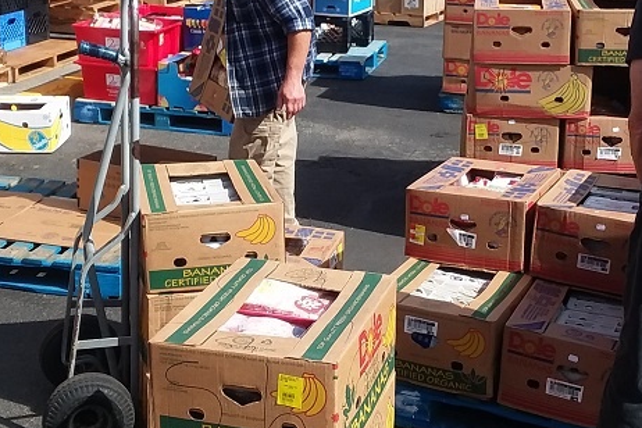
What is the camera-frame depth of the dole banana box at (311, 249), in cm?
489.1
